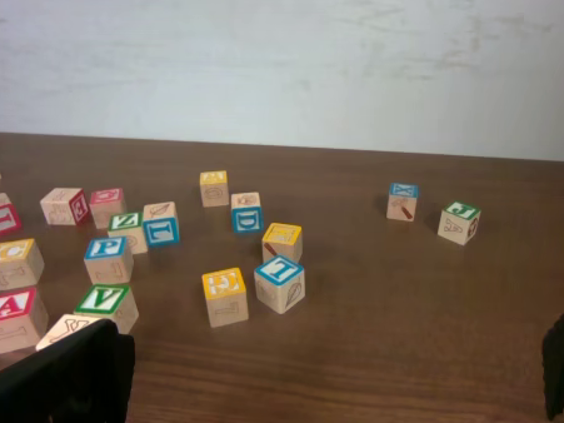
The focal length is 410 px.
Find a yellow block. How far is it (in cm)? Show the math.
Location: (221, 283)
Opposite edges: (204, 287), (242, 279)
Span in pixels = √((242 - 204)² + (287 - 279)²) = 39 px
Real span ≈ 2.9 cm
Depth = focal length · real span / span in pixels = 410 · 2.9 / 39 = 30.5 cm
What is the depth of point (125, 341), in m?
0.092
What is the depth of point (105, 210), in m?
0.434
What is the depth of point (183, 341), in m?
0.308
